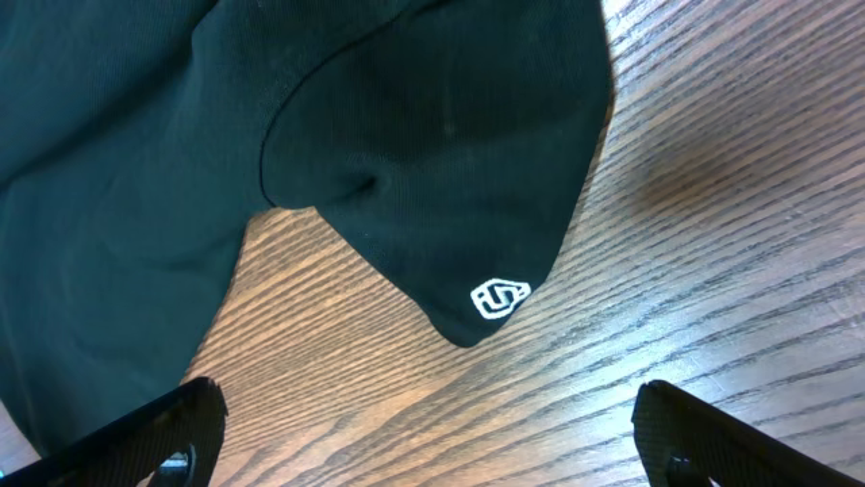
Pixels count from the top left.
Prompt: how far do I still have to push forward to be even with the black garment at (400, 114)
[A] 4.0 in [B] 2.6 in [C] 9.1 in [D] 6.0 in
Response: [B] 2.6 in

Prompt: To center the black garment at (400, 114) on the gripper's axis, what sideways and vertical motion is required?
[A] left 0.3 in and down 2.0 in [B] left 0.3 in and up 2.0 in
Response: [B] left 0.3 in and up 2.0 in

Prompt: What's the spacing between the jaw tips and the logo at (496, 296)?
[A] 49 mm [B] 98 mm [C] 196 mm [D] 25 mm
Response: [A] 49 mm

